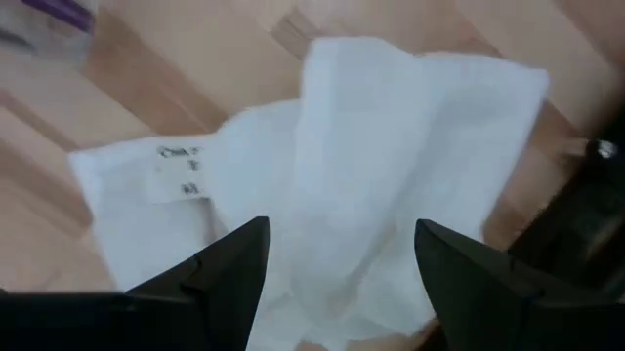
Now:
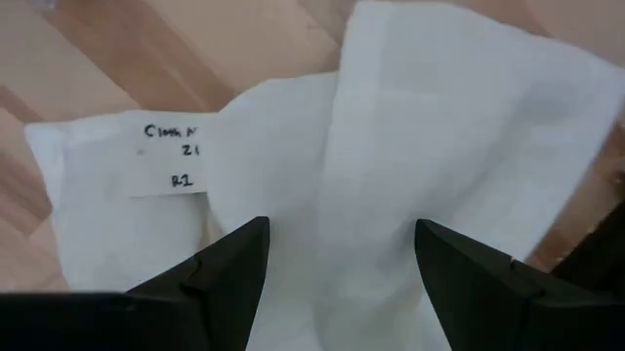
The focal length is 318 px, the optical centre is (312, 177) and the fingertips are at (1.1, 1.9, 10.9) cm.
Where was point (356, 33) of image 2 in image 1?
[313, 72]
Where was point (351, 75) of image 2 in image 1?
[310, 103]
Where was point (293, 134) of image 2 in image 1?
[271, 146]
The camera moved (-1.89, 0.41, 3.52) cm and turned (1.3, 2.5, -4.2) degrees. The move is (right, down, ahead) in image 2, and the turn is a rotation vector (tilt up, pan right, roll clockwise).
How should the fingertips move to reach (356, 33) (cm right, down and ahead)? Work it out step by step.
In image 1: (313, 72)
Lens distortion: small
With the camera's turn undone = (313, 72) rotated by (-1.3, -2.5, 4.2) degrees = (307, 80)
Parallax in x = 307 - 356 = -49 px
Pixels from centre = 307 - 312 = -5 px
Depth = (focal length * move right - pixels from centre * move ahead) / parallax = (318 * (-1.89) - (-5) * 3.52) / (-49) = (-601.02 - (-17.6)) / (-49) = -583.42 / (-49) = 11.9 cm
Right of the camera = (x - centre x) * depth / focal length = (356 - 312) * 11.9 / 318 = 1.6 cm
Down from the camera = (y - centre y) * depth / focal length = (33 - 177) * 11.9 / 318 = -5.4 cm
From the fingertips = (right, down, depth) - fingertips = (1.6, -5.4, 11.9) - (1.1, 1.9, 10.9) = (0.5, -7.3, 1.0) cm
If I closed now, would that point be between the fingertips? no
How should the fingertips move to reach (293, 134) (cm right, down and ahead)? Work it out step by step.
In image 1: (271, 146)
Lens distortion: small
With the camera's turn undone = (271, 146) rotated by (-1.3, -2.5, 4.2) degrees = (259, 150)
Parallax in x = 259 - 293 = -34 px
Pixels from centre = 259 - 312 = -53 px
Depth = (focal length * move right - pixels from centre * move ahead) / parallax = (318 * (-1.89) - (-53) * 3.52) / (-34) = (-601.02 - (-186.56)) / (-34) = -414.46 / (-34) = 12.2 cm
Right of the camera = (x - centre x) * depth / focal length = (293 - 312) * 12.2 / 318 = -0.7 cm
Down from the camera = (y - centre y) * depth / focal length = (134 - 177) * 12.2 / 318 = -1.6 cm
From the fingertips = (right, down, depth) - fingertips = (-0.7, -1.6, 12.2) - (1.1, 1.9, 10.9) = (-1.8, -3.5, 1.3) cm
If I closed now, would that point be between the fingertips? no
